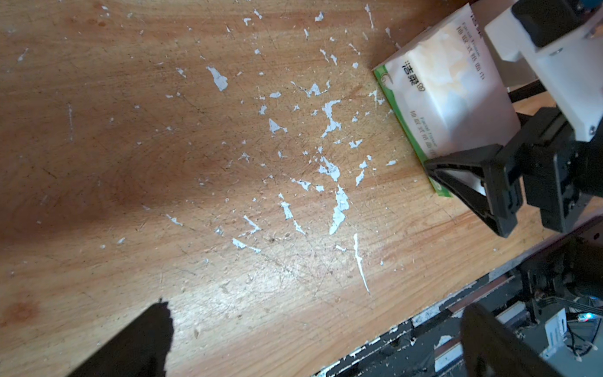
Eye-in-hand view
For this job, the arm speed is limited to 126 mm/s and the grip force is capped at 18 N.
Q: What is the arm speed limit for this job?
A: The arm speed limit is 126 mm/s.
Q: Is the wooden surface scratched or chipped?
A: Yes, it has many scratches and pale chipped patches.
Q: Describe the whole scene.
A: A brown wooden tabletop with scratches and pale chipped spots fills most of the view. At the upper right, a black gripper attached to a white robot part is at a white and green packet with printed characters. Dark equipment and cables are visible past the table's edge at the lower right, and two blurry dark shapes stick up from the bottom of the picture.
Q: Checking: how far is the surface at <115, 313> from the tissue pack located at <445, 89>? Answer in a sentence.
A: Taking depth into account, the surface at <115, 313> and the tissue pack located at <445, 89> are 284 millimetres apart.
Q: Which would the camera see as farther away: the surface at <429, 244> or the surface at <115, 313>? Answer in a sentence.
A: Of the surface at <429, 244> and the surface at <115, 313>, the one with the larger depth is the surface at <429, 244>.
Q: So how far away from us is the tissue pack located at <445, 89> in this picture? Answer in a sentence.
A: The tissue pack located at <445, 89> is at a depth of 234 millimetres.
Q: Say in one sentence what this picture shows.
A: A black robot gripper is at a white packet with green edging and dark printed characters, on a worn wooden surface.
